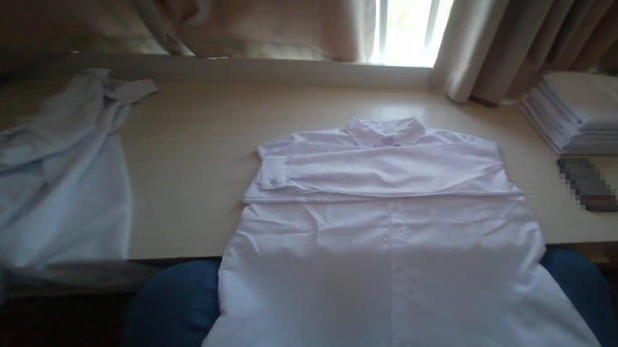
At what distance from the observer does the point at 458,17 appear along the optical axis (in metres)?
0.477

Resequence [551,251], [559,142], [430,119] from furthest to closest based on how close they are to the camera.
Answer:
[430,119] > [559,142] > [551,251]

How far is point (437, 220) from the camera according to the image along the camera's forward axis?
42.2 cm

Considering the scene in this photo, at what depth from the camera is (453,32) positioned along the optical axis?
0.513 metres

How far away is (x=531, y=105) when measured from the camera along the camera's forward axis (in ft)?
1.772

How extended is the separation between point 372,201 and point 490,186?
226 mm

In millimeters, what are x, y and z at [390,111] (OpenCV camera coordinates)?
(260, -277, 845)

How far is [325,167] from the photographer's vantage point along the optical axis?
1.782 feet

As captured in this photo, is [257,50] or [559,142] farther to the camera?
[257,50]

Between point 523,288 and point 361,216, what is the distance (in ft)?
0.910

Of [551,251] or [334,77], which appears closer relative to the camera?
[551,251]

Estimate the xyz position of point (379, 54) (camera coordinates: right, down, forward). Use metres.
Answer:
(0.192, -0.471, 0.725)

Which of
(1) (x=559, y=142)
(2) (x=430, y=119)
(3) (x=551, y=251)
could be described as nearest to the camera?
(3) (x=551, y=251)

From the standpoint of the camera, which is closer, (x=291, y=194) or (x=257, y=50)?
(x=291, y=194)

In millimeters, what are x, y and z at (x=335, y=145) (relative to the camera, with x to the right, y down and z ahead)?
(54, -78, 579)

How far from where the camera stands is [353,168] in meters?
0.528

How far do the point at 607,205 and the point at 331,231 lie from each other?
0.497 meters

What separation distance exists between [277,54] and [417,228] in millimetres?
727

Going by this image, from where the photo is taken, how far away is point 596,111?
14.47 inches

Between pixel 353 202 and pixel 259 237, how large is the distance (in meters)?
0.153

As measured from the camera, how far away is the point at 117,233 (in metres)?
0.542

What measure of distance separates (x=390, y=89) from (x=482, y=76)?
0.981 feet

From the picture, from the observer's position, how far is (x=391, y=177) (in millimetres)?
494
